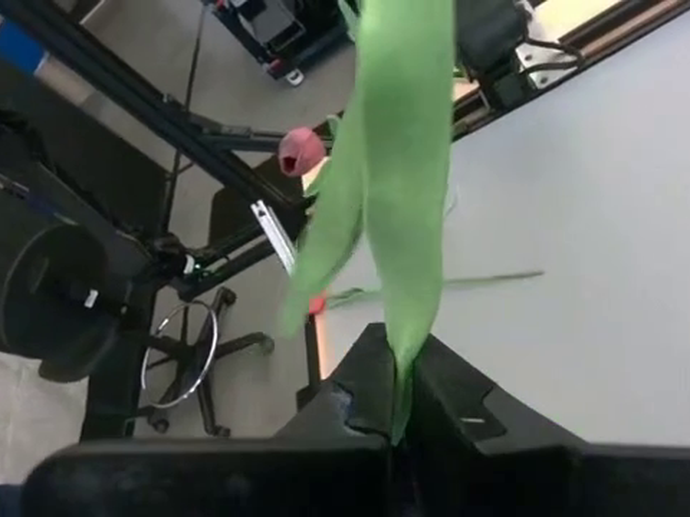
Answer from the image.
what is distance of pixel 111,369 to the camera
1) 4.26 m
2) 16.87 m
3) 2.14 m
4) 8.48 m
3
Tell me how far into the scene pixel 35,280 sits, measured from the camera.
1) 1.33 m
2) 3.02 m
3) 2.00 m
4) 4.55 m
1
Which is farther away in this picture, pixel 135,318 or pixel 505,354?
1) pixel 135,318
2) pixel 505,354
1
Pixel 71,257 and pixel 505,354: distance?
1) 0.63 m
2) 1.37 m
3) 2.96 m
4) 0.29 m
2
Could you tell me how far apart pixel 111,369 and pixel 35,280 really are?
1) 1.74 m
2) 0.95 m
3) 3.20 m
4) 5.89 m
2
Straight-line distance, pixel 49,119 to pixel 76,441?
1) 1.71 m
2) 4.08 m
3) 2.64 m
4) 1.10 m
1
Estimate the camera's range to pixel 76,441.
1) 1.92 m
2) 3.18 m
1
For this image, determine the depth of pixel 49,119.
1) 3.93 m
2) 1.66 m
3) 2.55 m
3
